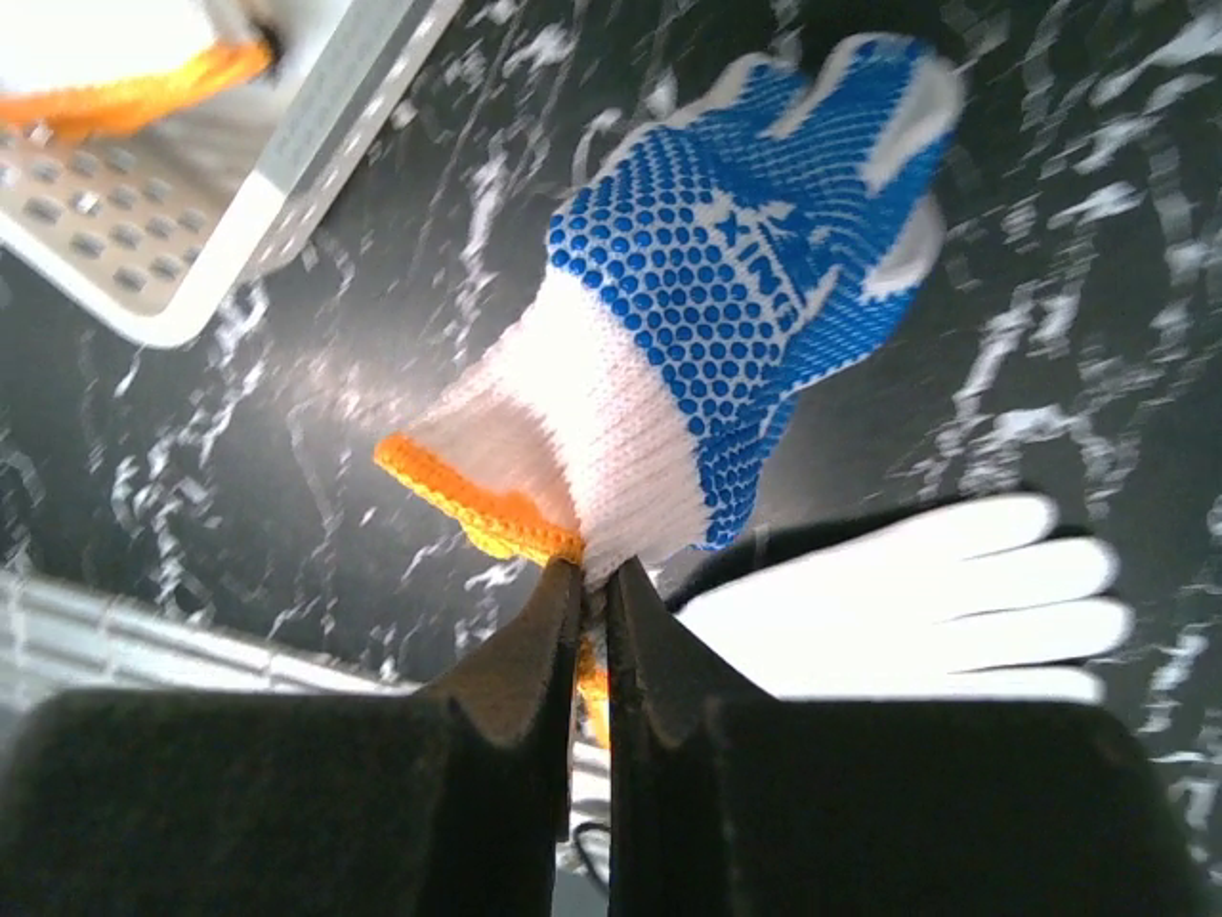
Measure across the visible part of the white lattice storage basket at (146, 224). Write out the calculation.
Physical size ≈ 12.9 cm
Edges: (34, 265), (417, 69)
Size in pixels = √((417 - 34)² + (265 - 69)²) = 430 px
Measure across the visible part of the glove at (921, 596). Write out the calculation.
Physical size ≈ 16.3 cm
Edges: (707, 593), (1112, 599)
Size in pixels = √((1112 - 707)² + (599 - 593)²) = 405 px
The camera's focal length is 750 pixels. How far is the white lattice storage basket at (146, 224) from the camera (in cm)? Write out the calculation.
Depth = focal length × physical size / size in pixels = 750 × 12.9 / 430 = 22.5 cm
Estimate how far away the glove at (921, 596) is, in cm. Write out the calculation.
Depth = focal length × physical size / size in pixels = 750 × 16.3 / 405 = 30.2 cm
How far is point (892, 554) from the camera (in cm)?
29.7
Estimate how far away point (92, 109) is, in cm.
23.0
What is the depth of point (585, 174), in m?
0.261
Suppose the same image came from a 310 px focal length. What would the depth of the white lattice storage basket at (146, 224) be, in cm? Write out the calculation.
Depth = focal length × physical size / size in pixels = 310 × 12.9 / 430 = 9.3 cm
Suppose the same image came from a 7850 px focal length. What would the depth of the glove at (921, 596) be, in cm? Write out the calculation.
Depth = focal length × physical size / size in pixels = 7850 × 16.3 / 405 = 315.9 cm
